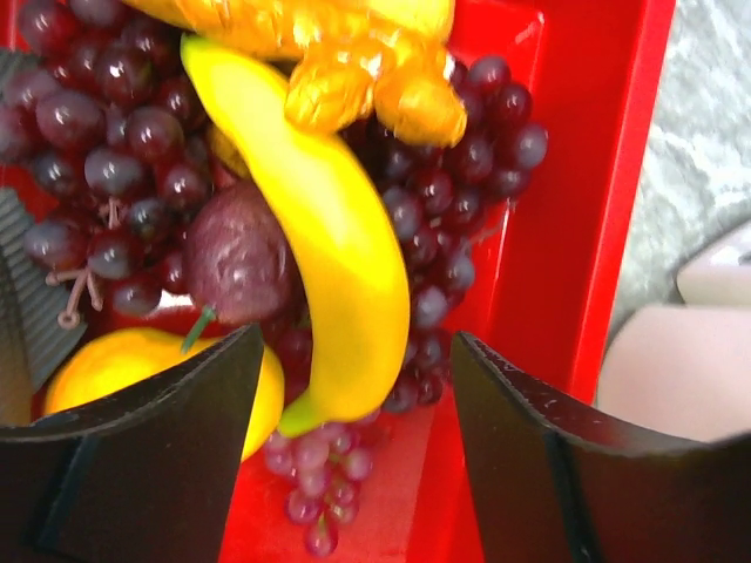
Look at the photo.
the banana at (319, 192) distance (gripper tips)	4.9 cm
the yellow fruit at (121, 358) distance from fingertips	10.2 cm
